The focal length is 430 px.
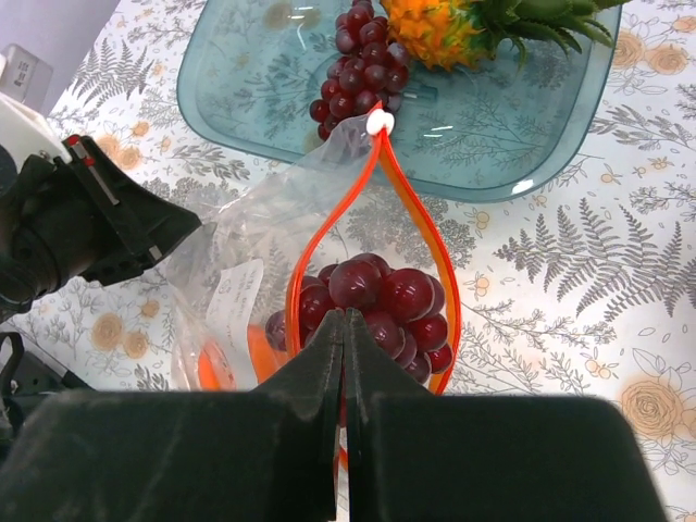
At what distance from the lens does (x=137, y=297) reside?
454 mm

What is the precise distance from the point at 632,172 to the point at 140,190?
0.403 m

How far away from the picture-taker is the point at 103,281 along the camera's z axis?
32.2cm

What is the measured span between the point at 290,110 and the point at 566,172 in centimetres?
28.1

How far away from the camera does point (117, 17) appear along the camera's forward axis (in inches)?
22.22

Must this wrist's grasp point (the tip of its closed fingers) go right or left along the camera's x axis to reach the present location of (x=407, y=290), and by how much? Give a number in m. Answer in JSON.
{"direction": "right", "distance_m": 0.027}

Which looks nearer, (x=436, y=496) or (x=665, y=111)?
(x=436, y=496)

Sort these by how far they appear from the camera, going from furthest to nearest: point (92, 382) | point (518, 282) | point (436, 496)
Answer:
point (92, 382), point (518, 282), point (436, 496)

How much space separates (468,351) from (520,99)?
0.241 meters

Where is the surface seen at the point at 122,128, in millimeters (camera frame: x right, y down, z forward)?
(-275, -167, 515)

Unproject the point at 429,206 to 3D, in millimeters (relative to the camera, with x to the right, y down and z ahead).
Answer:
(75, -56, 398)

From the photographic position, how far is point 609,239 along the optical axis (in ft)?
1.159

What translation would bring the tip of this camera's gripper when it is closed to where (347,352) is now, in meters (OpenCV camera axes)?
(0.001, 0.002, -0.046)

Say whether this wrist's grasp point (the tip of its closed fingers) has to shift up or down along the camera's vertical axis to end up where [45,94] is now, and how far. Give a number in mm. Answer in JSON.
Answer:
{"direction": "up", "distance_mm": 129}

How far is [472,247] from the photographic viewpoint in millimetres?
380

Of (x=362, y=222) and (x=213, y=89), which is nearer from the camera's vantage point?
(x=362, y=222)

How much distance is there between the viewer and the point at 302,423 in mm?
44

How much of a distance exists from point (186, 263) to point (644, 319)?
0.416m

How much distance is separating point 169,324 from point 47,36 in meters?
0.427

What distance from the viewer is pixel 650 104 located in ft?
1.215

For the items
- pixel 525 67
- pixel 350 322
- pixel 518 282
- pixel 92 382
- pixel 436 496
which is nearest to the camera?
pixel 436 496

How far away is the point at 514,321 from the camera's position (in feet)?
1.171

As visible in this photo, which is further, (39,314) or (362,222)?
(39,314)

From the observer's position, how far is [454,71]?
1.378 ft

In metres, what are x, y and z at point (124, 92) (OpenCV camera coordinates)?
(-0.280, -0.216, 0.528)

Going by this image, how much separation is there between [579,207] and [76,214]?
0.385 metres

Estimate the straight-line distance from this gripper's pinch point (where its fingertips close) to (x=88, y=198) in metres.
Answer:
0.221
